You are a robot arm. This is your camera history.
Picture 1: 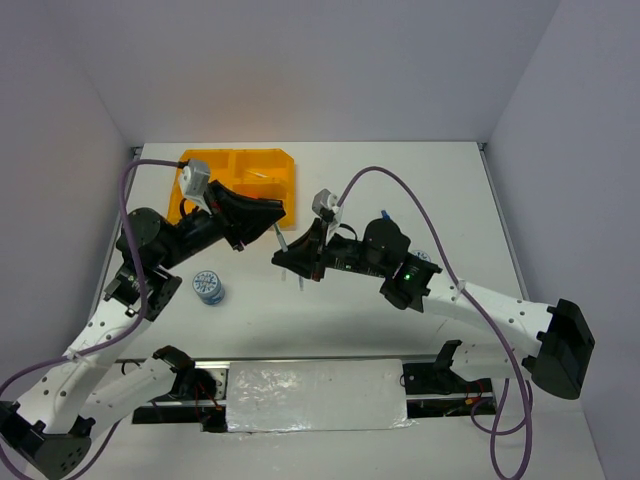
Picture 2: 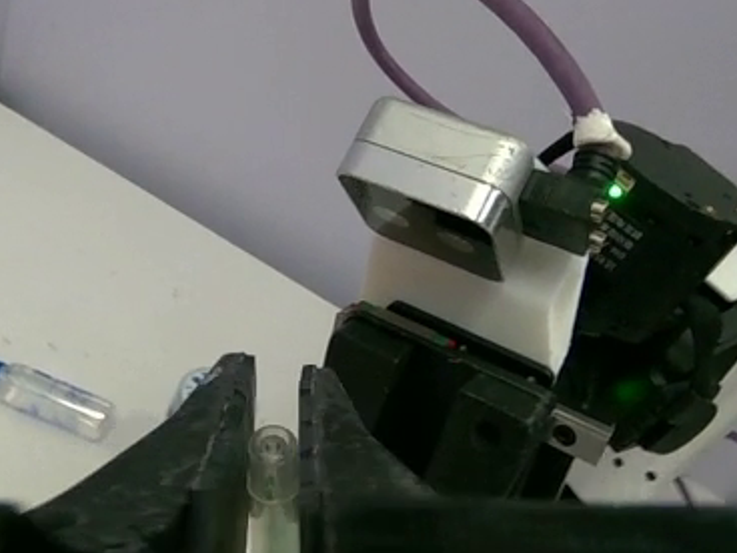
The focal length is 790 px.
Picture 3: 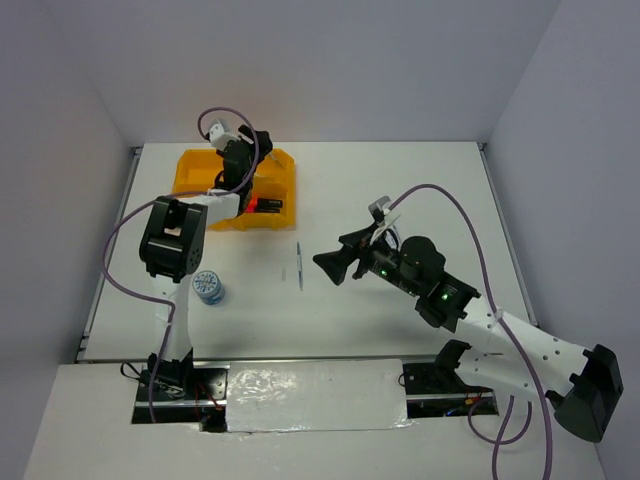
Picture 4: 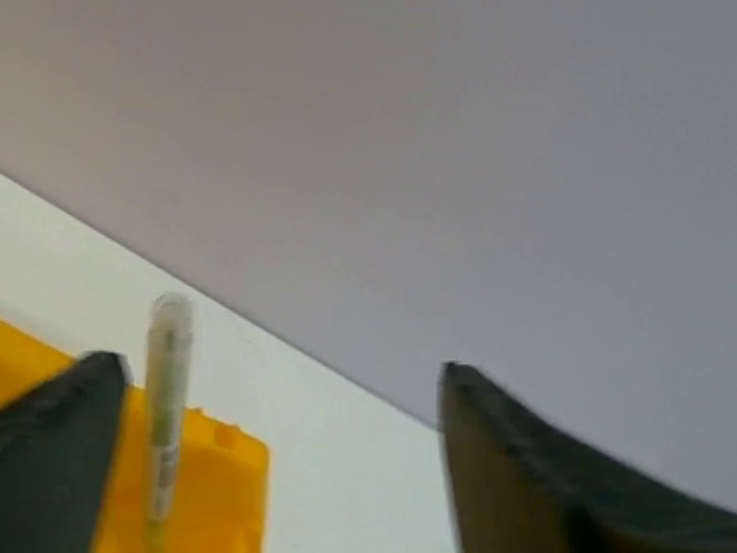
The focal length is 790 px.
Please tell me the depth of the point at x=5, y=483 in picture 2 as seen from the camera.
approximately 21.2 inches
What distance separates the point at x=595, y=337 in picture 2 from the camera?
approximately 11.8 inches
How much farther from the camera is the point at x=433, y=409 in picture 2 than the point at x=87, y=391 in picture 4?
3.4 inches
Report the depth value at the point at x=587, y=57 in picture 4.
approximately 9.7 inches
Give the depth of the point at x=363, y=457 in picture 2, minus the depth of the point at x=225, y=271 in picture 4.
-9.3 inches
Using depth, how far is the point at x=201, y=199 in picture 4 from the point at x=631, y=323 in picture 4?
approximately 7.6 inches
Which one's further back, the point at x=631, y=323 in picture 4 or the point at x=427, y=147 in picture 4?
the point at x=631, y=323 in picture 4
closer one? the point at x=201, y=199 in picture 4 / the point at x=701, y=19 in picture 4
the point at x=701, y=19 in picture 4
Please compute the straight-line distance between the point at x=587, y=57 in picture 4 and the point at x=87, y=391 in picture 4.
approximately 7.3 inches
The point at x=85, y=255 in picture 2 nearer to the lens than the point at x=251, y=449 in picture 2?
no
